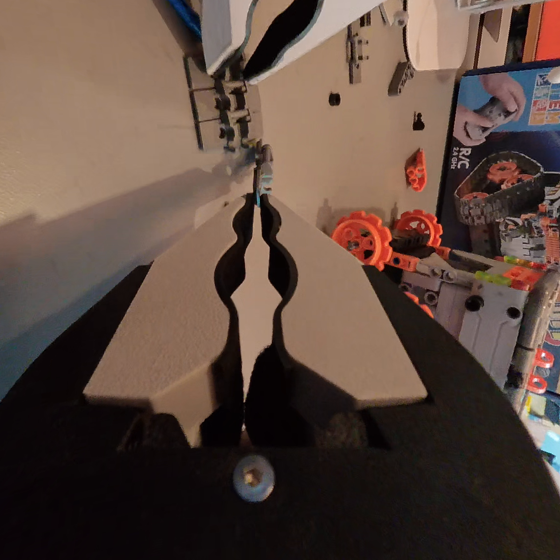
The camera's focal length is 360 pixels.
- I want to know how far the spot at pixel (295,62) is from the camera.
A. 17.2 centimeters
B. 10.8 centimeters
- A
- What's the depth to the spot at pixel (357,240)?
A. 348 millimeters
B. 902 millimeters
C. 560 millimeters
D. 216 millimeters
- D
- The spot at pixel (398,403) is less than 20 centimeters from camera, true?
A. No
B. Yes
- B
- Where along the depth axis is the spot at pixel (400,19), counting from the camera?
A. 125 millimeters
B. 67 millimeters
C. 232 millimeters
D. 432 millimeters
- C
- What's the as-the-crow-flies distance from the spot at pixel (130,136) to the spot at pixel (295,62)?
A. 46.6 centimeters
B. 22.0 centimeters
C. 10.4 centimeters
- C
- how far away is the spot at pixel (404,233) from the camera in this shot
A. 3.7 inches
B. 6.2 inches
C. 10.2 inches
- C
